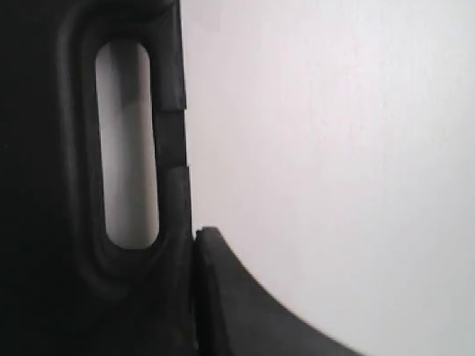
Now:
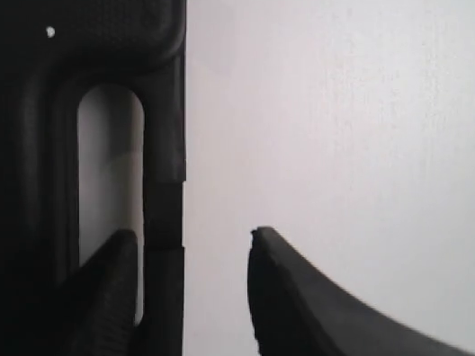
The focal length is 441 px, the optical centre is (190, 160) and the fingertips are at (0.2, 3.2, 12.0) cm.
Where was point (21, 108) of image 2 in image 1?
[56, 41]
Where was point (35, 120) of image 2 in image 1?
[68, 52]
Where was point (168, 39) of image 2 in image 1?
out of view
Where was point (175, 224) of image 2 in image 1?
[180, 147]
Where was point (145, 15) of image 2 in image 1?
out of view
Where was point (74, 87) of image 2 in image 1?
[93, 39]
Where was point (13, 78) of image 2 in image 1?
[50, 21]
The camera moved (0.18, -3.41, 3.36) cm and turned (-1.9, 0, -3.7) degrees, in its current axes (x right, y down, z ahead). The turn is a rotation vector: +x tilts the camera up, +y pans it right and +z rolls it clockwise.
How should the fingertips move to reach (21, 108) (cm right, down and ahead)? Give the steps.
In image 1: (56, 41)
Lens distortion: small
With the camera's turn undone = (56, 41) rotated by (1.9, 0, 3.7) degrees = (63, 17)
Parallax in y = 17 - 108 = -91 px
Pixels from centre = 17 - 160 = -143 px
Depth = (focal length * move down - pixels from centre * move ahead) / parallax = (441 * (-3.41) - (-143) * 3.36) / (-91) = (-1503.81 - (-480.48)) / (-91) = -1023.33 / (-91) = 11.2 cm
Right of the camera = (x - centre x) * depth / focal length = (21 - 190) * 11.2 / 441 = -4.3 cm
Down from the camera = (y - centre y) * depth / focal length = (108 - 160) * 11.2 / 441 = -1.3 cm
Offset = (right, down, depth) - fingertips = (-4.3, -1.3, 11.2) - (0.2, 3.2, 12.0) = (-4.5, -4.5, -0.8) cm
Between the fingers? no
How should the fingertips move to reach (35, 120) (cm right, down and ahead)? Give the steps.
In image 1: (68, 52)
Lens distortion: small
With the camera's turn undone = (68, 52) rotated by (1.9, 0, 3.7) degrees = (75, 29)
Parallax in y = 29 - 120 = -91 px
Pixels from centre = 29 - 160 = -131 px
Depth = (focal length * move down - pixels from centre * move ahead) / parallax = (441 * (-3.41) - (-131) * 3.36) / (-91) = (-1503.81 - (-440.16)) / (-91) = -1063.65 / (-91) = 11.7 cm
Right of the camera = (x - centre x) * depth / focal length = (35 - 190) * 11.7 / 441 = -4.1 cm
Down from the camera = (y - centre y) * depth / focal length = (120 - 160) * 11.7 / 441 = -1.1 cm
Offset = (right, down, depth) - fingertips = (-4.1, -1.1, 11.7) - (0.2, 3.2, 12.0) = (-4.3, -4.3, -0.3) cm
Between the fingers? no
